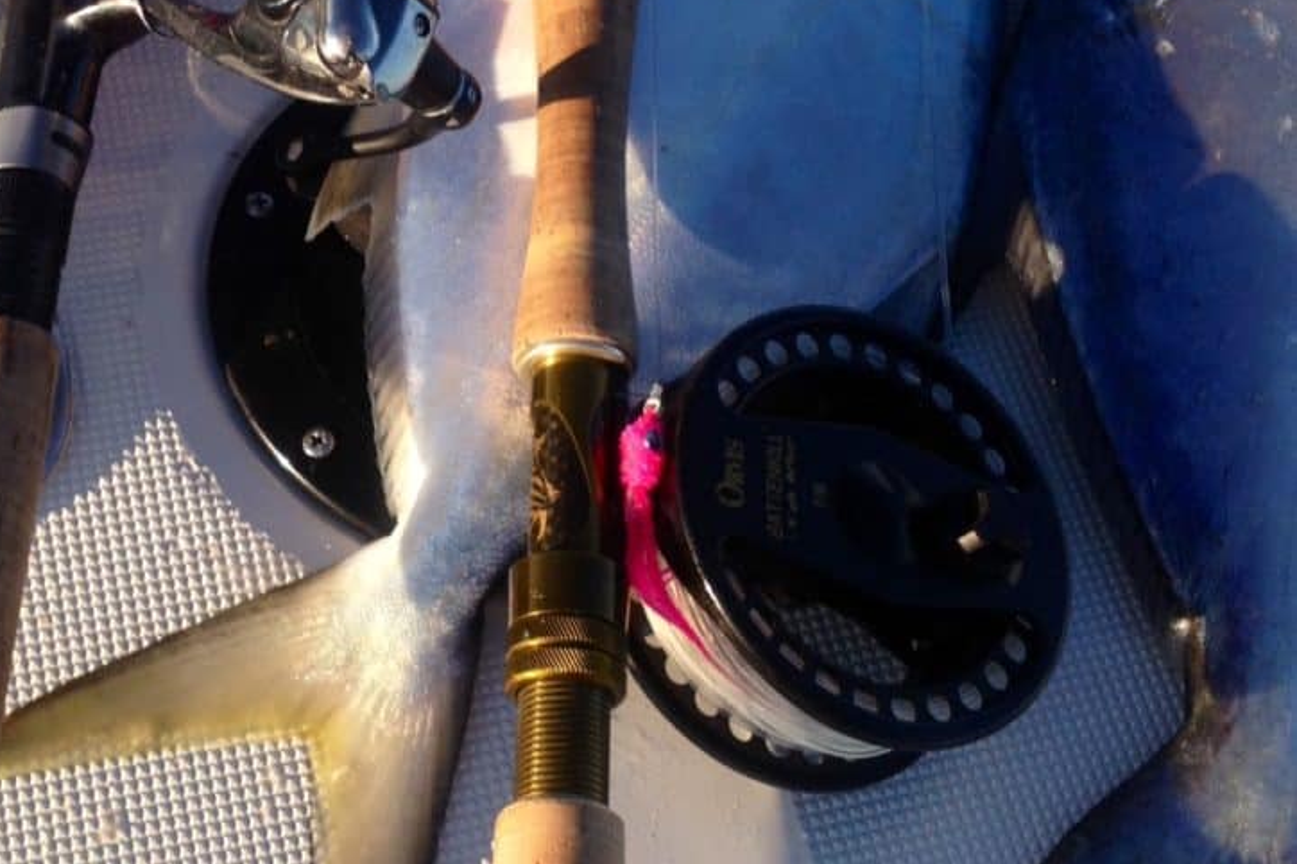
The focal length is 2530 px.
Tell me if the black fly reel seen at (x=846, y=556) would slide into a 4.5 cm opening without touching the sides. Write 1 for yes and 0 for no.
0
